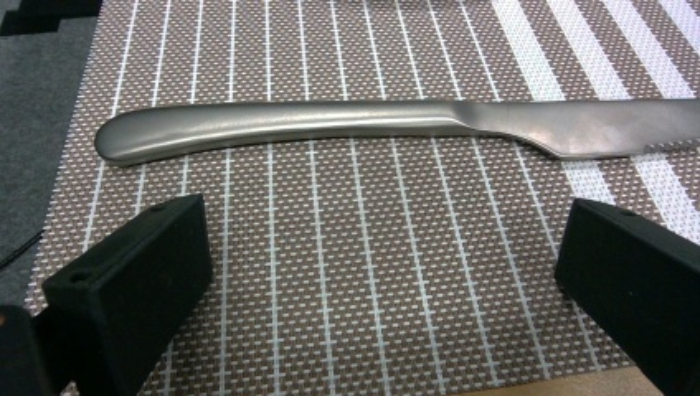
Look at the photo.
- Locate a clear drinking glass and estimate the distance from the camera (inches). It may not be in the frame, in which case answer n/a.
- n/a
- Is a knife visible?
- yes
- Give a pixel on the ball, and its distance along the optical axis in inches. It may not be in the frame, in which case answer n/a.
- n/a
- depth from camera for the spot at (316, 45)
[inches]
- approximately 5.1 in
